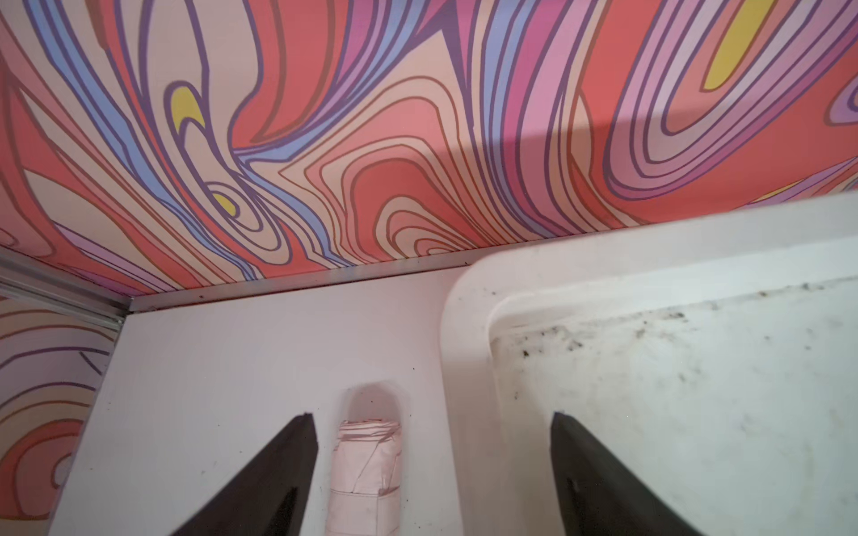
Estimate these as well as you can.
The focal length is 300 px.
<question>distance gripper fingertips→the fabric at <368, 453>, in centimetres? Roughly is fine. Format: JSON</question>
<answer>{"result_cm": 22}</answer>
